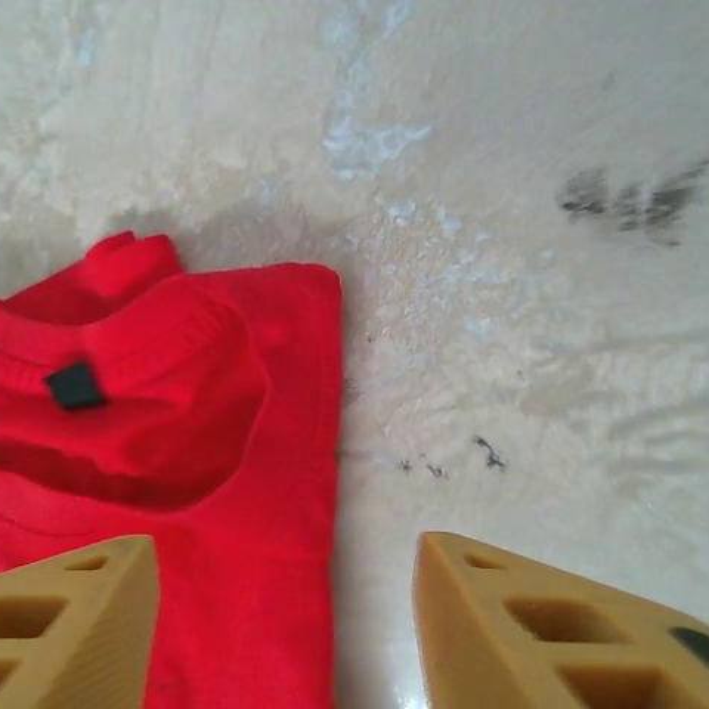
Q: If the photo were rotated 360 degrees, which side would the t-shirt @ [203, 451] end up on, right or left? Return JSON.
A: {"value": "left"}
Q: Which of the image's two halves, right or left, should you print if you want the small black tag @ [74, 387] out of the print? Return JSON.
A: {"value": "right"}
